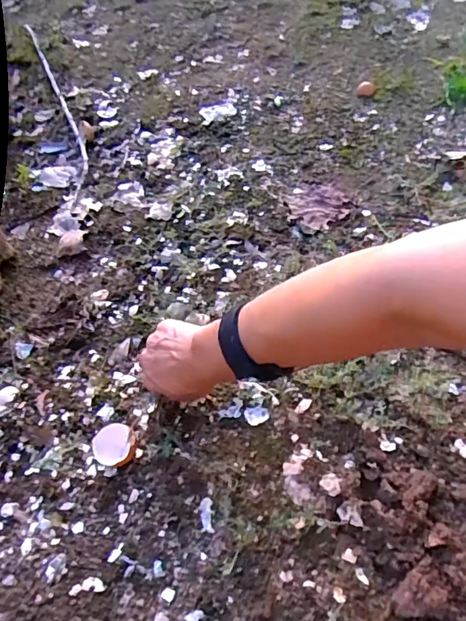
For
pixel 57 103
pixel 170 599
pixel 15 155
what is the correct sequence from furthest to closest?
1. pixel 57 103
2. pixel 15 155
3. pixel 170 599

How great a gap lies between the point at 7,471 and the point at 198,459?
22.2 cm

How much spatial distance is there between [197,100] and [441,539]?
95.3 centimetres

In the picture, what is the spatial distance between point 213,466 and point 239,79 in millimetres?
914

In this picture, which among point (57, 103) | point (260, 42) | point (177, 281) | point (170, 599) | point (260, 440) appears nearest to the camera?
point (170, 599)

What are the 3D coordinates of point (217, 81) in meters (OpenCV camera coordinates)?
(-0.037, -0.530, 1.106)

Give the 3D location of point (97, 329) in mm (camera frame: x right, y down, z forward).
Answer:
(-191, 27, 672)

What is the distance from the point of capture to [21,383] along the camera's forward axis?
62.0 centimetres

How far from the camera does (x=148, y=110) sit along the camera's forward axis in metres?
1.053

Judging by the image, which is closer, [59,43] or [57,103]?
[57,103]

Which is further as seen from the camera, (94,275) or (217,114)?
(217,114)

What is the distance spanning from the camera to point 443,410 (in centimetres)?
52.4

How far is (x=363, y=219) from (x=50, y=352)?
0.506 metres

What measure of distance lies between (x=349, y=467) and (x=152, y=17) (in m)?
1.378

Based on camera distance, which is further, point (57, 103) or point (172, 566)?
point (57, 103)

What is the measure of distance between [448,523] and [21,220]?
0.792m

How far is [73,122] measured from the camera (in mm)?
1027

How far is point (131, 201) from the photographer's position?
0.849 metres

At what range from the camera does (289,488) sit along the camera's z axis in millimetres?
496

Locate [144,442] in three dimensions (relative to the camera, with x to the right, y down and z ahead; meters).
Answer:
(-0.102, 0.151, 0.548)

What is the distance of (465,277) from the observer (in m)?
0.234

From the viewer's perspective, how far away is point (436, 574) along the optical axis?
1.404 feet

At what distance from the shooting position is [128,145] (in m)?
0.965
